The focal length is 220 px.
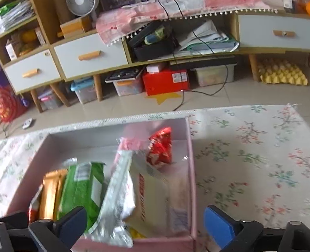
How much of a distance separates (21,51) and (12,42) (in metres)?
0.085

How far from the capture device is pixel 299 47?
2.971ft

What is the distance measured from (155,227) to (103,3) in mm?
1243

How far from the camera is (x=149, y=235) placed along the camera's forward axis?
193 millimetres

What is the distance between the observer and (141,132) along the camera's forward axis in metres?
0.350

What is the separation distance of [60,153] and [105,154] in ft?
0.308

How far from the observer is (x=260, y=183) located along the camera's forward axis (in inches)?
10.43

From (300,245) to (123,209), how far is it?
167 millimetres

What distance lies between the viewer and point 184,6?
2.973 ft

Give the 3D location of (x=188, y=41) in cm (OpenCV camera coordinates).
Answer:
(15.9, -40.6, 99.6)

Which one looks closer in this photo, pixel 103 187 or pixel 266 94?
pixel 103 187

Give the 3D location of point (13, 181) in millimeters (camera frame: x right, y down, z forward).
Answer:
(-271, 99, 353)

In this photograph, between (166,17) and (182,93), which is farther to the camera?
(182,93)

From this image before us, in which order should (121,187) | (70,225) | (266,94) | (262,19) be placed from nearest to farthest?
(70,225)
(121,187)
(262,19)
(266,94)

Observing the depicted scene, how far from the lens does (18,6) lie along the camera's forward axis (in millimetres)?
868

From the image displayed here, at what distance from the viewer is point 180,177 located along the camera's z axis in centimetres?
27.4

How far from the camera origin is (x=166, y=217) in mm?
220
